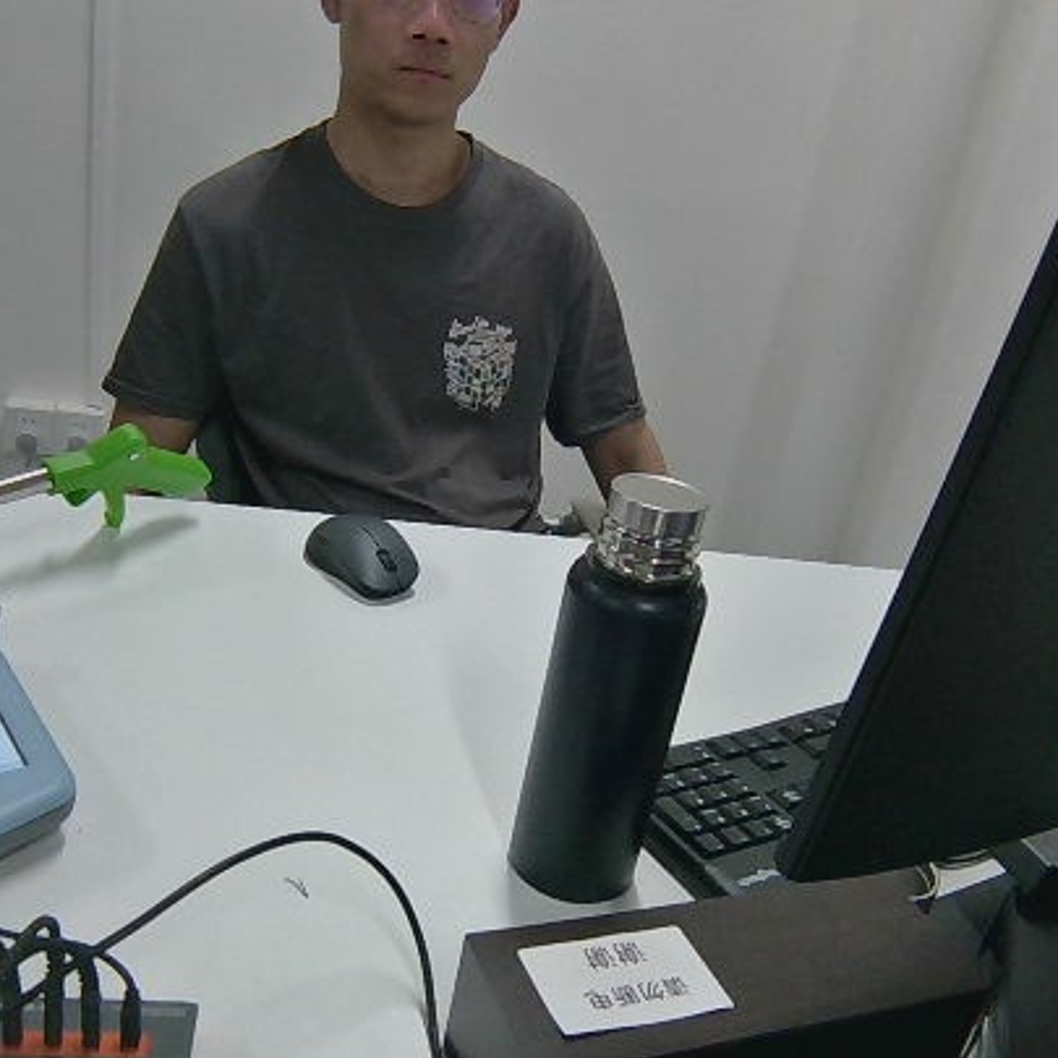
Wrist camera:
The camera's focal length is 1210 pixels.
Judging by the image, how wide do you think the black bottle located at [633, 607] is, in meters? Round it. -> 0.07
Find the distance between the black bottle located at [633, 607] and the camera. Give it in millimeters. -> 568
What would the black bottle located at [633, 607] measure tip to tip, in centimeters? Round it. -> 23
